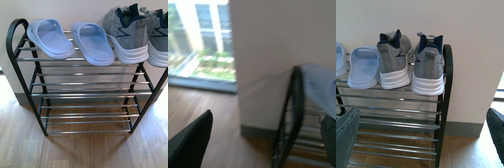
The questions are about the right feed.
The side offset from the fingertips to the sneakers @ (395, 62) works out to 46 millimetres left.
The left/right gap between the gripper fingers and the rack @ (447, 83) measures 81 millimetres right.
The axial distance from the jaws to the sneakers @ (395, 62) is 277 millimetres.
